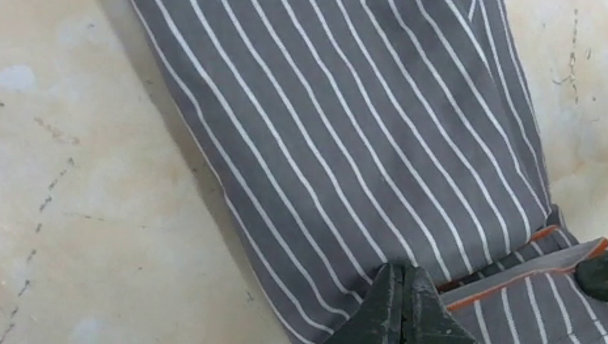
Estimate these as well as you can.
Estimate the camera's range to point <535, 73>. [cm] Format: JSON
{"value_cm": 18.2}

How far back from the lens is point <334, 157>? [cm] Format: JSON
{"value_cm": 15.5}

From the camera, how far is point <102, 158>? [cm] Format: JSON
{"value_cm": 14.4}

